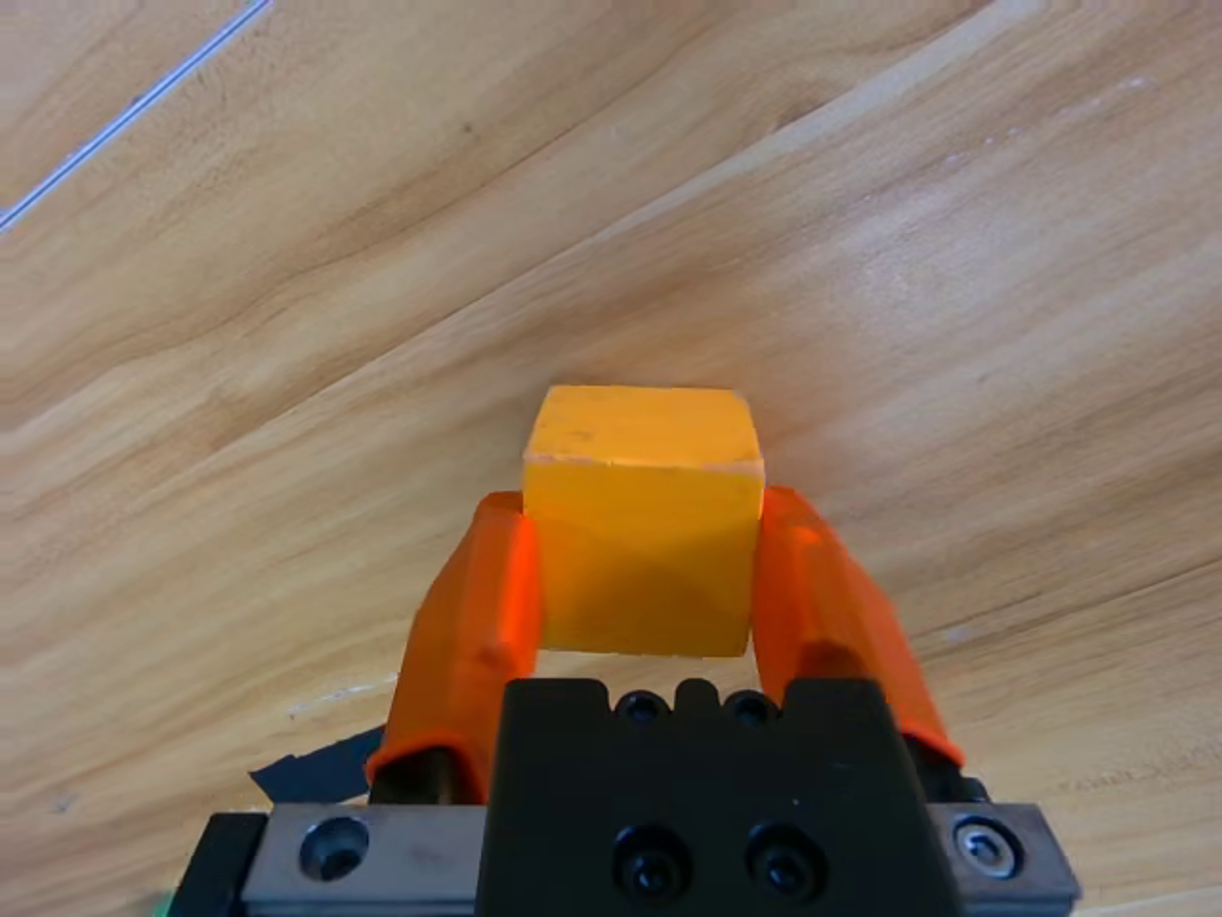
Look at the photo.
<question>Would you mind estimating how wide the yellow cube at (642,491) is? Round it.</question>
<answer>Looks like 4cm.</answer>
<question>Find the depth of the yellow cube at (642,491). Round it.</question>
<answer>Estimated at 13cm.</answer>
